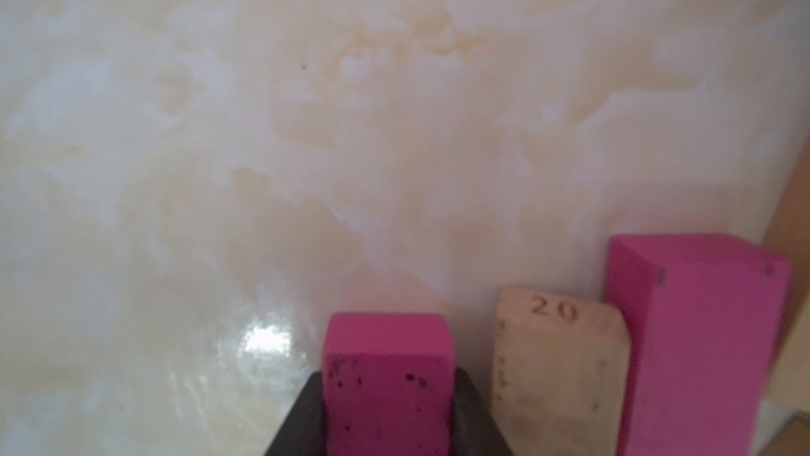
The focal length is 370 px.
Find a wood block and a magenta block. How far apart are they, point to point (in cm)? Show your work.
Wood block: pixel (562, 346), depth ≈ 8.1 cm
Magenta block: pixel (388, 355), depth ≈ 7.9 cm
Gap in the image plane ≈ 3.8 cm
Depth gap = 8.1 - 7.9 = 0.2 cm
Distance = √(gap in the image plane² + depth gap²) = √(3.8² + 0.2²) = 3.8 cm
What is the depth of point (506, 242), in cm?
9.1
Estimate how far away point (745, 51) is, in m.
0.081
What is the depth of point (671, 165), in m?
0.087
